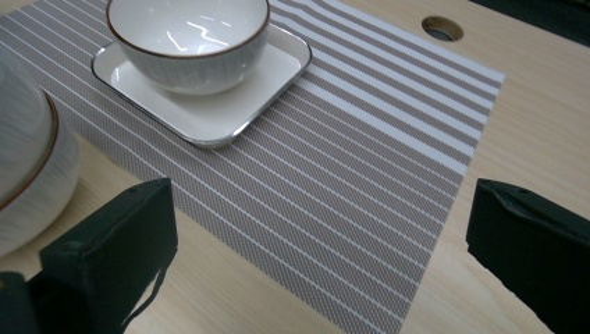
Input: Let me know whether point (344, 238) is farther from the camera than 0.1 meters.
Output: Yes
Input: Which is further into the scene, point (497, 35) or point (52, 64)? Answer in a sentence.
Output: The farther one is point (497, 35).
Input: what is the distance from camera to point (404, 110) minus the distance to point (240, 319)
Answer in a sentence.
Output: The gap is 0.098 meters.
